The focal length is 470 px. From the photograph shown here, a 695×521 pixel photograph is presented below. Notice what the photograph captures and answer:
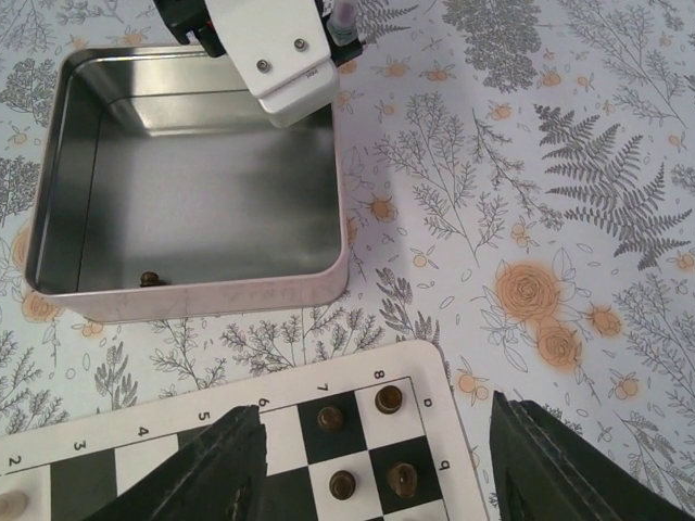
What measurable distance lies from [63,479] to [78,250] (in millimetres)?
144

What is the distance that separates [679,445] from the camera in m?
0.28

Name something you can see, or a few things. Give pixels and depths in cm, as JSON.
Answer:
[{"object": "board", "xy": [79, 445], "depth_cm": 29.0}]

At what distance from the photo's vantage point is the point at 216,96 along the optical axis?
36.5 cm

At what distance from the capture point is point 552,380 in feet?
0.97

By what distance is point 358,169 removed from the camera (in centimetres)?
35.6

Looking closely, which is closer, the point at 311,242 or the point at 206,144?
the point at 311,242

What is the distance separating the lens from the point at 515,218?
0.34 metres

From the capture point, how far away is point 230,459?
0.255ft

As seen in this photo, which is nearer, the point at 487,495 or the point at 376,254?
the point at 487,495

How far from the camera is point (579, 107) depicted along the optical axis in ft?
1.22

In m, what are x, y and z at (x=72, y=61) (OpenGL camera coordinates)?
(-0.186, 0.135, -0.328)

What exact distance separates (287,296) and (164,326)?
89mm

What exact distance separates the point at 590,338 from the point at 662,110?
0.703 feet

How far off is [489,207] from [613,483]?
0.984 ft

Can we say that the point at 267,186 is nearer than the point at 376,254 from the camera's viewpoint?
No

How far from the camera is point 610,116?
0.37 m

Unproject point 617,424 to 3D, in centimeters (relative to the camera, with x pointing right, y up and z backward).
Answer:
(17.2, -10.5, -28.4)
